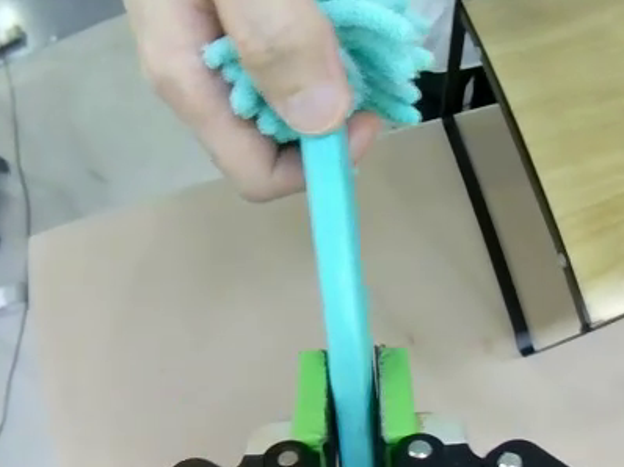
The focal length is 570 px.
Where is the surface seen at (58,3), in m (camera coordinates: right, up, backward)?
(-0.917, 0.823, -1.803)

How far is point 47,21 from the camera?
178.7 cm

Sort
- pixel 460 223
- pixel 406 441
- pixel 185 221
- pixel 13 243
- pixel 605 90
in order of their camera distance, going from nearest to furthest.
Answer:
pixel 406 441 → pixel 605 90 → pixel 460 223 → pixel 185 221 → pixel 13 243

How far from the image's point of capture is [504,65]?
0.295 metres

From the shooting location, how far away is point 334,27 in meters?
0.132

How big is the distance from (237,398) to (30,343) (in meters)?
1.221

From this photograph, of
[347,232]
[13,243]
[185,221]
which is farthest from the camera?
[13,243]

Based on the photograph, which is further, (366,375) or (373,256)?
(373,256)

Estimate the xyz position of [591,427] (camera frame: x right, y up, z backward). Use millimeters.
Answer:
(209, -146, -376)

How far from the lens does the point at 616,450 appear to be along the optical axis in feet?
1.204

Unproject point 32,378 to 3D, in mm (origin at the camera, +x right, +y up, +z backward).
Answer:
(-752, -392, -1375)

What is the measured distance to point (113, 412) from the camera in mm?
435

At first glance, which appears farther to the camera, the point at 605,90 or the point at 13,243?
the point at 13,243

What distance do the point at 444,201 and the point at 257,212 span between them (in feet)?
0.497

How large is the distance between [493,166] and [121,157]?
1.324 m

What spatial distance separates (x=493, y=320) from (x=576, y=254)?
0.162 metres

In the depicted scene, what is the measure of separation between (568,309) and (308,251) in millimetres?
209

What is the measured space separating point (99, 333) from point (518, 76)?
1.241 ft

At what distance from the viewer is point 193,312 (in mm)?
450

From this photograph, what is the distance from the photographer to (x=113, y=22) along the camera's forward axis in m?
1.702

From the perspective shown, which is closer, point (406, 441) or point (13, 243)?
point (406, 441)

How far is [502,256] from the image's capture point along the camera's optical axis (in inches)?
16.63

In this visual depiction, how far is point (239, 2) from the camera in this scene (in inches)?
4.61
